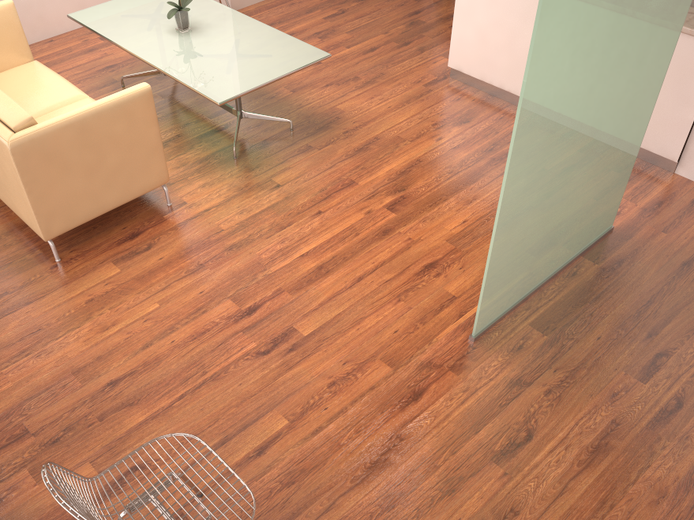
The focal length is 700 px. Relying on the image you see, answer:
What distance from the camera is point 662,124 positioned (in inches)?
182

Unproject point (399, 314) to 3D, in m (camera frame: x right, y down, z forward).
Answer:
(0.28, 0.29, 3.72)

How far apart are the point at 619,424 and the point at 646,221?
1623 millimetres

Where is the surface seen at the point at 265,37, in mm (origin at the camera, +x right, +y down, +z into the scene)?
(-566, -1535, 4980)

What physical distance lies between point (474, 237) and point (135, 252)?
2017mm

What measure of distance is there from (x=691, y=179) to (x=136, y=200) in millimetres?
3587

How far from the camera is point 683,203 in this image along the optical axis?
14.7 ft

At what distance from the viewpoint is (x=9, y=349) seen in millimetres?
3500

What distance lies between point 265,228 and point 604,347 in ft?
6.70

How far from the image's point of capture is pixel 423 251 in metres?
4.12

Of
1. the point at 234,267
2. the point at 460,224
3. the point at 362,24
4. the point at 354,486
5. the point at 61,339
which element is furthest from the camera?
the point at 362,24

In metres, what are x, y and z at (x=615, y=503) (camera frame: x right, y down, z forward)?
(1.12, 1.02, 2.88)

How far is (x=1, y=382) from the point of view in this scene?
3.34 m

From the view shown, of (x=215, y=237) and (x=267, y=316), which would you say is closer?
(x=267, y=316)

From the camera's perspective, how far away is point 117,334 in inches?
141

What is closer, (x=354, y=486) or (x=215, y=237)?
(x=354, y=486)

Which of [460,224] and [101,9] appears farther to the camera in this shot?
[101,9]

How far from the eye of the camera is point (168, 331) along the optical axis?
11.8 feet

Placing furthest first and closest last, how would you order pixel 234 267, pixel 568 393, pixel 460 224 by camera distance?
pixel 460 224 → pixel 234 267 → pixel 568 393

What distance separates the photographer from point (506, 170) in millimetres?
2925

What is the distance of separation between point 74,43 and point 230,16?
1832 mm

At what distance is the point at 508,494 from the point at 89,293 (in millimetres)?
2445

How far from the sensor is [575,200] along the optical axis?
3.62 metres
